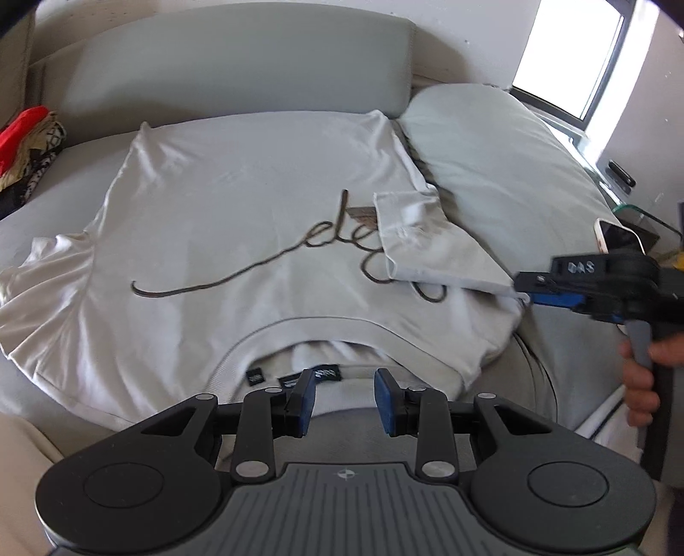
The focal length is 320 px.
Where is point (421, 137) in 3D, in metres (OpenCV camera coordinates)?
(0.132, -0.284, 0.502)

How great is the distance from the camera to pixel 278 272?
0.830ft

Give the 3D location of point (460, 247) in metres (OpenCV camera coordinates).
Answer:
(0.113, -0.051, 0.299)

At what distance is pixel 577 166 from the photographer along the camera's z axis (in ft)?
1.294

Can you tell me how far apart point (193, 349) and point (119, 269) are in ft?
0.402

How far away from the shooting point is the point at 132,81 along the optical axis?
0.425 meters

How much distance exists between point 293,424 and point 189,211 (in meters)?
0.289

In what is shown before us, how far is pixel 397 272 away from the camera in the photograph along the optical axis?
255mm

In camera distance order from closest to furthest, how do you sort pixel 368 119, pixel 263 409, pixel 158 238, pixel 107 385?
1. pixel 263 409
2. pixel 107 385
3. pixel 158 238
4. pixel 368 119

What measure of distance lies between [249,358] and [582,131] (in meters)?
1.279

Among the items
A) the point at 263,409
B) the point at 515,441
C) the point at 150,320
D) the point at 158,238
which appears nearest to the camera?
the point at 515,441

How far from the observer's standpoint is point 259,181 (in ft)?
1.158

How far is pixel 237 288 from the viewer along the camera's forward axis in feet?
0.778

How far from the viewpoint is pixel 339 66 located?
0.506 m

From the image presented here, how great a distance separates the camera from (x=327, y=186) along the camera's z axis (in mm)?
363

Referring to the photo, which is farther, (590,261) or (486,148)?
(486,148)

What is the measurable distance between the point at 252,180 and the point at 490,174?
0.317 meters

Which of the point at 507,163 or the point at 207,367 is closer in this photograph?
the point at 207,367

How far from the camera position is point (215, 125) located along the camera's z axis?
0.451 m

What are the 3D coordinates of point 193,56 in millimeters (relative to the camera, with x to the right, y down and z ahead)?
(-299, -474, 436)

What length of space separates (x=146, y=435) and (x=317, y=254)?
0.224m

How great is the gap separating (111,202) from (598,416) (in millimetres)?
586
